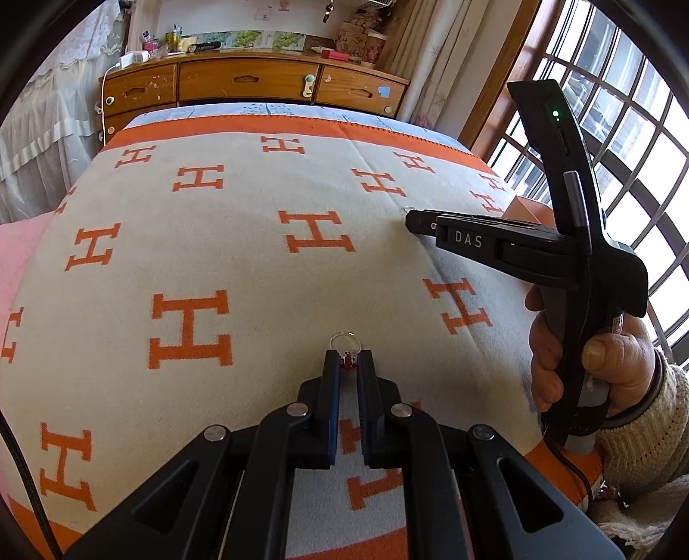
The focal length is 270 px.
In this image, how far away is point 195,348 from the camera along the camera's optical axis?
0.114 meters

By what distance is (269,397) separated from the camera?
0.111 m

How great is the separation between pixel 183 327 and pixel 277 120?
0.316 meters

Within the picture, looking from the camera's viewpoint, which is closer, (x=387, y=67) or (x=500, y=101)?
(x=500, y=101)

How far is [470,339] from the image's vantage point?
0.526ft

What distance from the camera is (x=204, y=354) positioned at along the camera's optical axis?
0.114 m

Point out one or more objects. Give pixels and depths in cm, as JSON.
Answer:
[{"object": "red stone", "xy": [348, 363], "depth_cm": 12.7}]

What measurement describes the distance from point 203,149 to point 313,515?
0.315 metres

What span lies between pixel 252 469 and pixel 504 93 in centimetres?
102.3

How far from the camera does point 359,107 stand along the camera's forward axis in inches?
32.20

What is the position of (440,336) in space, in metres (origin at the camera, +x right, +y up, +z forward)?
(0.061, -0.027, 0.156)

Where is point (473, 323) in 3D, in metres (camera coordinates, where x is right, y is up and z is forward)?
(0.092, -0.022, 0.169)

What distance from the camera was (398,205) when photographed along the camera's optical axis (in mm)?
232

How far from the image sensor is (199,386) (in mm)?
105

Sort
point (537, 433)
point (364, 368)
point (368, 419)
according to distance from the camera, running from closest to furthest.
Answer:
point (368, 419) → point (364, 368) → point (537, 433)

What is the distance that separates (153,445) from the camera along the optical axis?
0.266 ft

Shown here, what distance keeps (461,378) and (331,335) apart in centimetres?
8.2

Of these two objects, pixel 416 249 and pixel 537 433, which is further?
pixel 416 249
